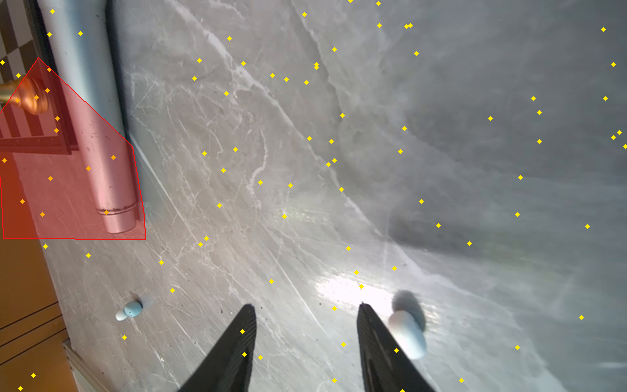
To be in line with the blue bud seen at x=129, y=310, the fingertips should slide 21cm left.
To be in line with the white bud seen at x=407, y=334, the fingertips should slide 5cm right.
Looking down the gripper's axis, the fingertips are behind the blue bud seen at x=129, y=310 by 12cm.
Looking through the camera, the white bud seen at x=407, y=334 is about 11cm away.
